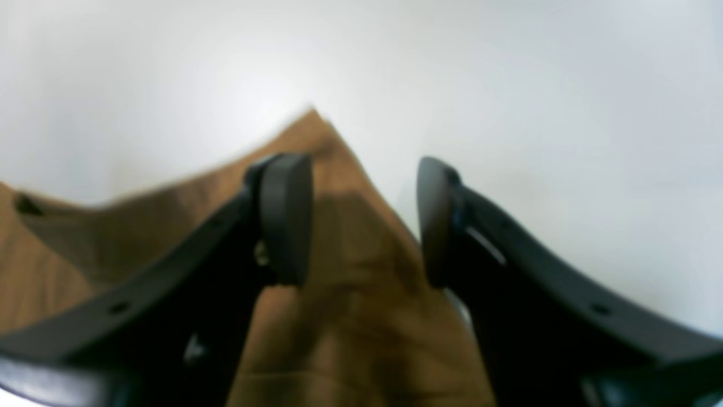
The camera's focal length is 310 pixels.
**Question:** For this image, is the spot at pixel x=221, y=140 less than 0.23 meters away from the camera?
**Answer:** Yes.

**Question:** Depth to the spot at pixel x=195, y=194, please. Give it in metres. Digits only.
**Answer:** 0.155

**Question:** Please identify which of the spot at pixel x=344, y=333 and the spot at pixel x=162, y=219 is nearest the camera.
**Answer:** spot at pixel x=344, y=333

**Question:** What's the distance to the spot at pixel x=710, y=128 from the camera position in metres? Digits only.
**Answer:** 0.111

